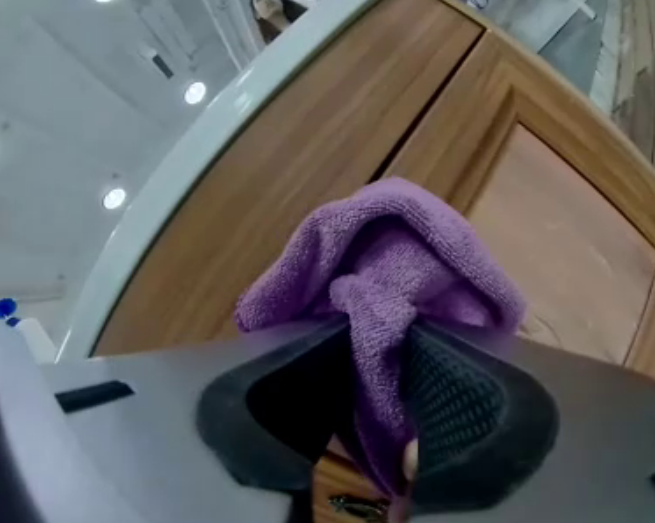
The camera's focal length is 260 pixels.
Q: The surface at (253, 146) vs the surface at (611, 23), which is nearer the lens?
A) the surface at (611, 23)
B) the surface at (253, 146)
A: B
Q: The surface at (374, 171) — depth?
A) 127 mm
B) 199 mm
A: A
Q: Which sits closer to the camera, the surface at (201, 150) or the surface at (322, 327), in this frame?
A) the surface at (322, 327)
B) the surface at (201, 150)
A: A
